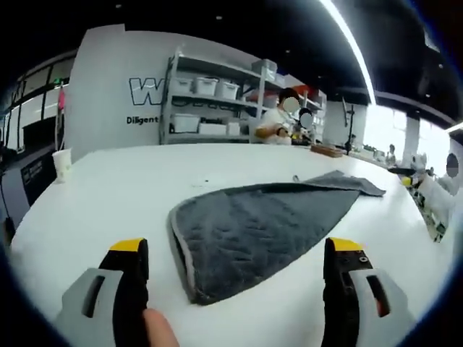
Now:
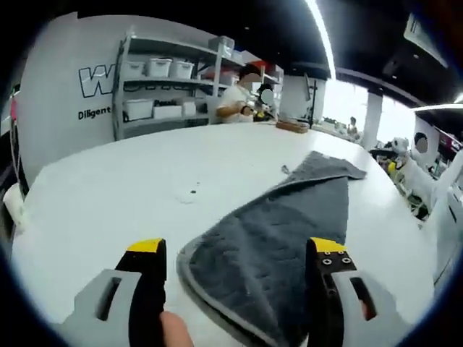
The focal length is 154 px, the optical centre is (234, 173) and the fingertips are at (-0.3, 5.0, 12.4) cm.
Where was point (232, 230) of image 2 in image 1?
[221, 199]
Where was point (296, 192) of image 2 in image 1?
[292, 193]
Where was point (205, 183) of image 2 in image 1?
[218, 177]
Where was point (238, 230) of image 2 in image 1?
[226, 200]
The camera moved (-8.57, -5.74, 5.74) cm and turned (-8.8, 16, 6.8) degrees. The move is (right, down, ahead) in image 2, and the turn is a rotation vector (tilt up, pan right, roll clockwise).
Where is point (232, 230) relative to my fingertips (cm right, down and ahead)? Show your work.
In image 1: (221, 199)
Lens distortion: small
With the camera's turn undone = (221, 199) rotated by (8.8, -16, -6.8) degrees = (178, 180)
Shift in x = 178 - 232 = -54 px
Pixels from centre = 178 - 234 = -56 px
Depth = (focal length × move right - pixels from centre × move ahead) / shift = (154 × (-8.57) - (-56) × 5.74) / (-54) = (-1319.78 - (-321.44)) / (-54) = -998.34 / (-54) = 18.5 cm
Right of the camera ≈ -0.3 cm
Down from the camera ≈ 7.3 cm
From the fingertips = (right, down, depth) - fingertips = (-0.3, 7.3, 18.5) - (-0.3, 5.0, 12.4) = (0.0, 2.3, 6.1) cm
Would closing now pinch that exact spot? no
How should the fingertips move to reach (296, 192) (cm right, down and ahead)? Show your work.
In image 1: (292, 193)
Lens distortion: small
With the camera's turn undone = (292, 193) rotated by (8.8, -16, -6.8) degrees = (247, 165)
Shift in x = 247 - 296 = -49 px
Pixels from centre = 247 - 234 = 13 px
Depth = (focal length × move right - pixels from centre × move ahead) / shift = (154 × (-8.57) - 13 × 5.74) / (-49) = (-1319.78 - 74.62) / (-49) = -1394.4 / (-49) = 28.5 cm
Right of the camera ≈ 12.2 cm
Down from the camera ≈ 3.8 cm
From the fingertips = (right, down, depth) - fingertips = (12.2, 3.8, 28.5) - (-0.3, 5.0, 12.4) = (12.5, -1.2, 16.1) cm
Would closing now pinch that exact spot? no
